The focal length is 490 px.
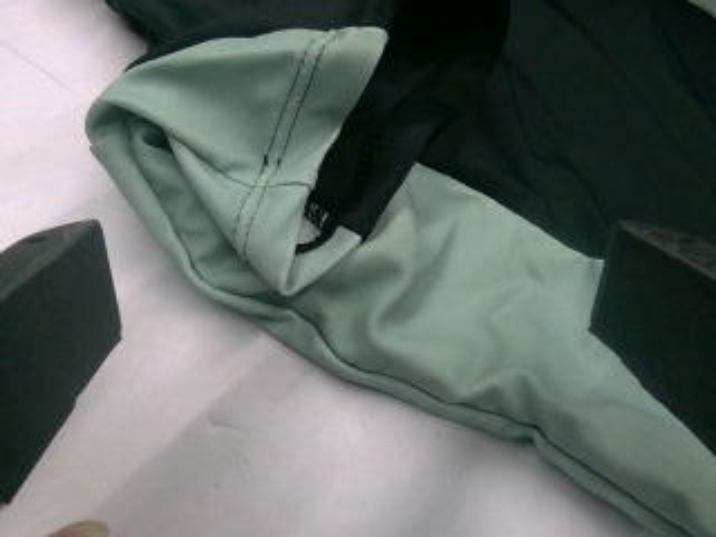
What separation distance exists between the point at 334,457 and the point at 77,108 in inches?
6.01

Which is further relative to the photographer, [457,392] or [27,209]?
[27,209]

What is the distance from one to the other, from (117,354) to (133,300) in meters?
0.016

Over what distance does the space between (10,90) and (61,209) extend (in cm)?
6.8

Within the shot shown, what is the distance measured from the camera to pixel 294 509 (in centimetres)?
10.2

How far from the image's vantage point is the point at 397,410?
11.9cm

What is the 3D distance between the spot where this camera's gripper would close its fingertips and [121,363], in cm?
6.4

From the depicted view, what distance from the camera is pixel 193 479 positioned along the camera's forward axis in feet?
0.337

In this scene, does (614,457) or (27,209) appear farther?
(27,209)

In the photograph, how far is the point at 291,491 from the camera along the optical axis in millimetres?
104

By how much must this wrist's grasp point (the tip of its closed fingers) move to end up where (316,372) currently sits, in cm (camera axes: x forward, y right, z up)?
(1.4, -0.9, -3.1)

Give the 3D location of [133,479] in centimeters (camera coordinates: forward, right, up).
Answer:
(10.1, -4.8, -4.5)

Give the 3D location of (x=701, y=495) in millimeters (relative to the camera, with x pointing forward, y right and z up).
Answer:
(111, 76, -50)

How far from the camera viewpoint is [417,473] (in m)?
0.110

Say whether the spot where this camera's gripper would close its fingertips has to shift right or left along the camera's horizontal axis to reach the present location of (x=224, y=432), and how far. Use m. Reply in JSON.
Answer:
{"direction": "left", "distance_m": 0.029}

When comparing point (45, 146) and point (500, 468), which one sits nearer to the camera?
point (500, 468)

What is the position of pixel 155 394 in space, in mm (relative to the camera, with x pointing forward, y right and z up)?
(112, -48, -30)

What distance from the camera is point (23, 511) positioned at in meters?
0.094

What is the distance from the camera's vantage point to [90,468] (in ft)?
0.331

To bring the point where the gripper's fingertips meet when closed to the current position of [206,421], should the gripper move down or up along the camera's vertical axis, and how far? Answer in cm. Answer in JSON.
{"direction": "down", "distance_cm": 4.0}

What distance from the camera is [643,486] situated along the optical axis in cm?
11.3

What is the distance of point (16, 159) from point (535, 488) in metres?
0.178

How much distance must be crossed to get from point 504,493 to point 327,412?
44mm

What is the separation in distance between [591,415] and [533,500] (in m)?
0.025

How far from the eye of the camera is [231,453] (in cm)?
10.7
